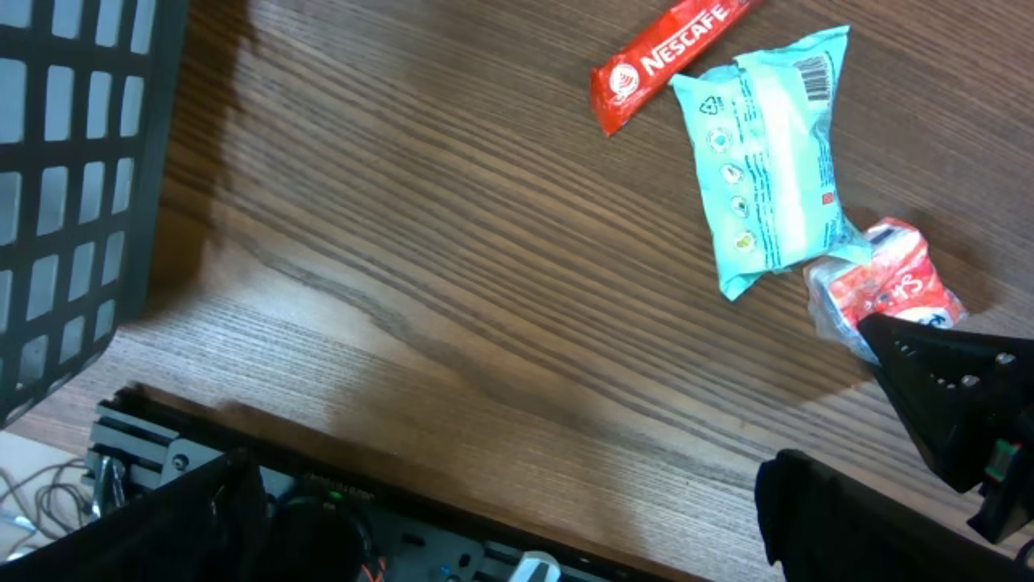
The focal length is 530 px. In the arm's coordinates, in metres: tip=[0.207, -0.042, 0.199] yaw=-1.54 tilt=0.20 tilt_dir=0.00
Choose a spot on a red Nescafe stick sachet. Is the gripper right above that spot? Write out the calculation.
Red Nescafe stick sachet: at (626, 81)
Where the gripper would land: (515, 256)
Error right in the image ≈ 0.056 m
Error up in the image ≈ 0.094 m
Image right, in the arm's axes = (cos(yaw), sin(yaw)) = (cos(-1.54), sin(-1.54)) = (0.031, -1.000)
Image up, in the arm's axes = (-sin(yaw), cos(yaw)) = (1.000, 0.031)
Move = error right × image right + error up × image up = 0.056 × (0.031, -1.000) + 0.094 × (1.000, 0.031) = (0.096, -0.053) m
New position = tip + move = (0.207, -0.042) + (0.096, -0.053) = (0.303, -0.095) m
Length of the move = √(0.096² + (-0.053)²) = 0.110 m
Lined up (within 0.02 m)? 0.110 ≥ 0.02, so no
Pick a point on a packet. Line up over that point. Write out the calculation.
Packet: at (755, 104)
Where the gripper would land: (515, 256)
Error right in the image ≈ 0.113 m
Error up in the image ≈ 0.082 m
Image right, in the arm's axes = (cos(yaw), sin(yaw)) = (cos(-1.54), sin(-1.54)) = (0.031, -1.000)
Image up, in the arm's axes = (-sin(yaw), cos(yaw)) = (1.000, 0.031)
Move = error right × image right + error up × image up = 0.113 × (0.031, -1.000) + 0.082 × (1.000, 0.031) = (0.086, -0.110) m
New position = tip + move = (0.207, -0.042) + (0.086, -0.110) = (0.293, -0.152) m
Length of the move = √(0.086² + (-0.110)²) = 0.140 m
Lined up to begin with (within 0.02 m)? 0.140 ≥ 0.02, so no
